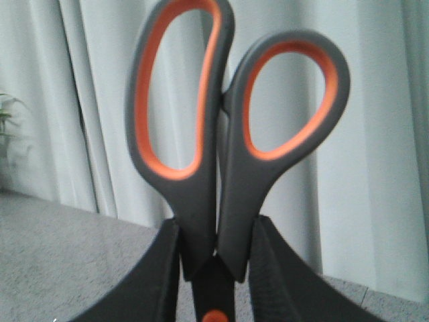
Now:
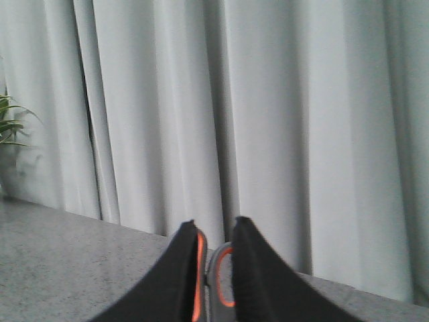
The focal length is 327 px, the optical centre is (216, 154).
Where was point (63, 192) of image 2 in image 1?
[57, 184]
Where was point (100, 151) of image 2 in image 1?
[92, 142]
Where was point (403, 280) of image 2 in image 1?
[421, 280]
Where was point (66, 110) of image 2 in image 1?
[54, 98]
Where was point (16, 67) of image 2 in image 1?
[0, 52]
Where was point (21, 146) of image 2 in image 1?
[10, 136]
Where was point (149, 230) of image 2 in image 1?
[148, 224]
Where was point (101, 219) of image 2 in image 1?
[97, 212]
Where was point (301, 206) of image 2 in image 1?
[310, 200]
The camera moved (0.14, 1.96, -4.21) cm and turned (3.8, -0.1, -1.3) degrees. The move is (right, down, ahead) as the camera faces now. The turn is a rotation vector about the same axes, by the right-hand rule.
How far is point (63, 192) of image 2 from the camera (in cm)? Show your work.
In image 1: (57, 184)
Lens distortion: small
Corrected for the turn = (57, 184) rotated by (-3.8, 0.1, 1.3) degrees = (56, 202)
Shift in y = 202 - 192 = 10 px
Pixels from centre = 202 - 154 = 48 px
Depth = (focal length * move down - pixels from centre * move ahead) / shift = (327 * 1.96 - 48 * (-4.21)) / 10 = (640.92 - (-202.08)) / 10 = 843 / 10 = 84.3 cm
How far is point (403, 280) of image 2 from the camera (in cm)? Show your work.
In image 1: (421, 280)
Lens distortion: small
Corrected for the turn = (421, 280) rotated by (-3.8, 0.1, 1.3) degrees = (425, 311)
Shift in y = 311 - 280 = 31 px
Pixels from centre = 311 - 154 = 157 px
Depth = (focal length * move down - pixels from centre * move ahead) / shift = (327 * 1.96 - 157 * (-4.21)) / 31 = (640.92 - (-660.97)) / 31 = 1301.89 / 31 = 42.0 cm
